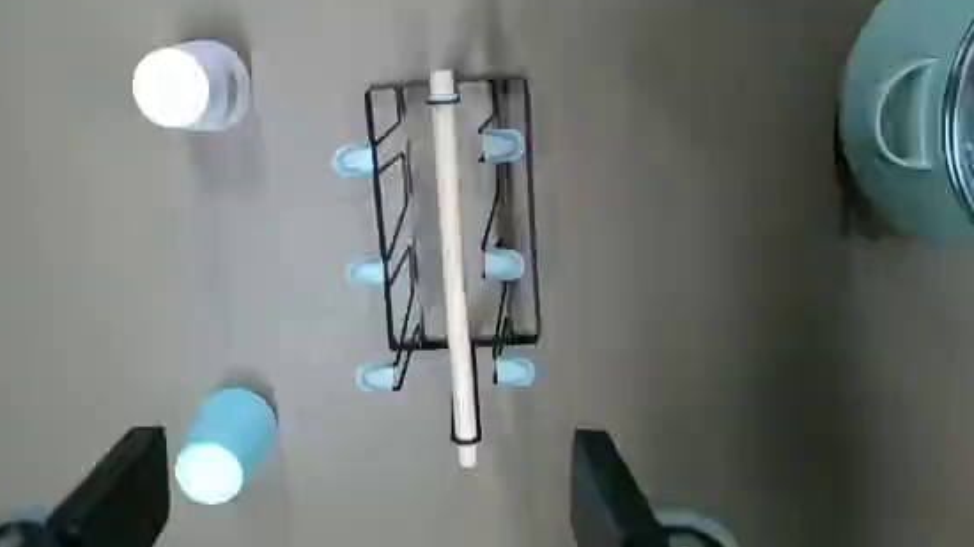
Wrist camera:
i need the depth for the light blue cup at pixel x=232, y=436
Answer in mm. 565 millimeters
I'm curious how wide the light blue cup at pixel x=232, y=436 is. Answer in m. 0.065 meters
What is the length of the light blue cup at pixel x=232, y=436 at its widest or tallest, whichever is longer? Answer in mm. 99 millimeters
